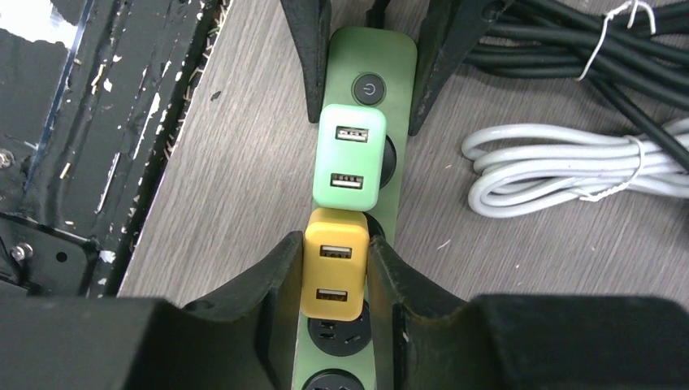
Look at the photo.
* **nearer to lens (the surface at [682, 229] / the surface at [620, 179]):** The surface at [620, 179].
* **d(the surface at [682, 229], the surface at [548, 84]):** 13 cm.
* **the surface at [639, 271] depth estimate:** 23 cm.
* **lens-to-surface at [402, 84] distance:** 18 cm.
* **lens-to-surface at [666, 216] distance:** 22 cm.
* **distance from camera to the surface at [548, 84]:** 21 cm.
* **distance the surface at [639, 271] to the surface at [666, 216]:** 4 cm.
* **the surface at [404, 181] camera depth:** 22 cm.
